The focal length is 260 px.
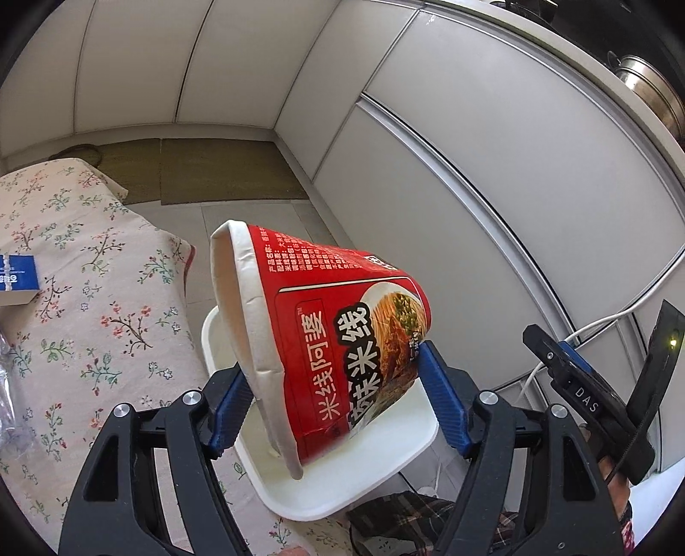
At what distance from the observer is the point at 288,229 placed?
0.740m

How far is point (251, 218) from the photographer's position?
0.698 meters

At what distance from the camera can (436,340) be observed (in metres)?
0.526

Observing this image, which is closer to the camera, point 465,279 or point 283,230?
point 465,279

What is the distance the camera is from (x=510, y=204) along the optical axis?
0.366 meters

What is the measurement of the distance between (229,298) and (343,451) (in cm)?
39.6

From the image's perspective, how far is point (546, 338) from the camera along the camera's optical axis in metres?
0.159

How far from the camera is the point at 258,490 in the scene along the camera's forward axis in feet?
0.496

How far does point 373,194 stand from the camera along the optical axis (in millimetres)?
599

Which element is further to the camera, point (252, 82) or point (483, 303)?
point (252, 82)

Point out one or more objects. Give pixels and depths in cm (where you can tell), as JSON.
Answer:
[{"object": "red instant-noodle cup", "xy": [326, 338], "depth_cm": 8.0}, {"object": "white bin", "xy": [385, 466], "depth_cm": 22.1}, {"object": "blue carton", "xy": [17, 274]}, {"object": "table", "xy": [90, 300]}]

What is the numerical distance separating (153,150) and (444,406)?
1016 mm

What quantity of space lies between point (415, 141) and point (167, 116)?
2.662 feet

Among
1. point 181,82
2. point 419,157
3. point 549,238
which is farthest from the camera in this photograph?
point 181,82

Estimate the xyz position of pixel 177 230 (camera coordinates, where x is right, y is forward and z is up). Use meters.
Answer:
(-0.408, 0.554, 0.123)

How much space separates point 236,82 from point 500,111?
812 mm

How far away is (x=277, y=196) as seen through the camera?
80.4cm

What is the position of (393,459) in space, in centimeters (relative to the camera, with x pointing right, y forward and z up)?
(5.6, 23.4, -19.5)
